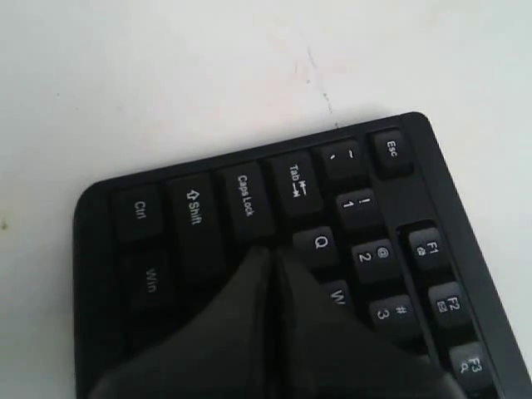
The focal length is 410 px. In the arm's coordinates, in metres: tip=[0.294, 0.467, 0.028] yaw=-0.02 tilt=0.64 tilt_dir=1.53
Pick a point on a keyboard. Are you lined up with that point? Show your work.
Keyboard: at (361, 195)
Going straight down, the gripper lands at: (265, 298)
Gap right in the picture ≈ 0.033 m
Gap up in the picture ≈ 0.037 m
Picture right, in the arm's axes = (cos(yaw), sin(yaw)) = (cos(-0.02), sin(-0.02)) = (1.000, -0.020)
Picture up, in the arm's axes = (-sin(yaw), cos(yaw)) = (0.020, 1.000)
Move = gap right × picture right + gap up × picture up = 0.033 × (1.000, -0.020) + 0.037 × (0.020, 1.000) = (0.034, 0.036) m
Goal = tip + move = (0.294, 0.467) + (0.034, 0.036) = (0.328, 0.503) m
Length of the move = √(0.034² + 0.036²) = 0.050 m
Lined up (within 0.02 m)? 0.050 ≥ 0.02, so no
